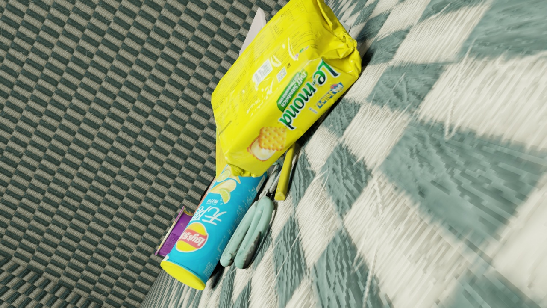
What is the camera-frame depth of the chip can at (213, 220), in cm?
60.3
